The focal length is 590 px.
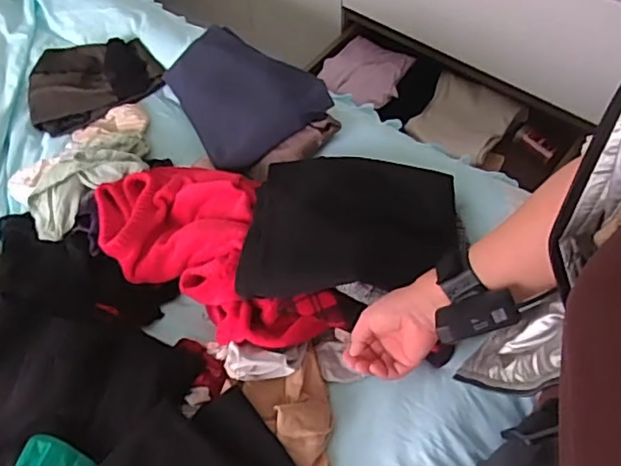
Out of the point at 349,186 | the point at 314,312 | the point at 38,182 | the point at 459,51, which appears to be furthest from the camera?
the point at 459,51

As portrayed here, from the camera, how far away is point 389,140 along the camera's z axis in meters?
1.07

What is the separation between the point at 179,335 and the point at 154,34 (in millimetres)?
707

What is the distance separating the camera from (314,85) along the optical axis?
103.6 cm

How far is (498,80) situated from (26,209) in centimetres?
125.3

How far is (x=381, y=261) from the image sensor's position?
2.875ft

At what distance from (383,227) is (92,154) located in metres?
0.50

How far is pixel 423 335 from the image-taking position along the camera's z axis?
0.59m

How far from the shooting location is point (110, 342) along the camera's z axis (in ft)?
2.53

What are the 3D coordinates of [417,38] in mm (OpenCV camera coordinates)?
(306, -557, 1686)

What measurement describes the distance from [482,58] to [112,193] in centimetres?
108.0

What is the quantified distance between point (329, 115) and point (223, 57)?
0.26 meters

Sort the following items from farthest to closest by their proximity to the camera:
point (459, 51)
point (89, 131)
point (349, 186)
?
point (459, 51)
point (89, 131)
point (349, 186)

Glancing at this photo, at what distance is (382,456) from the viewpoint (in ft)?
2.48

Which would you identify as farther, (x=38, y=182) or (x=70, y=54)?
(x=70, y=54)

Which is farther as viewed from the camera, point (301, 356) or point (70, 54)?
point (70, 54)

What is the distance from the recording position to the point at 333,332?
0.84 m

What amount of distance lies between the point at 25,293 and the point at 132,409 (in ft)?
0.77

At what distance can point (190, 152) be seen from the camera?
115.0cm

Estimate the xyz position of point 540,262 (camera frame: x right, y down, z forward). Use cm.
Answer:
(19.9, 2.6, 50.9)

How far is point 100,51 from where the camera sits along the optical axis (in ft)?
4.01

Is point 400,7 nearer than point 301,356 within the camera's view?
No

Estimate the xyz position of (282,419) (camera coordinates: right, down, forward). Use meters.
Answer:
(-0.035, 0.235, 0.739)
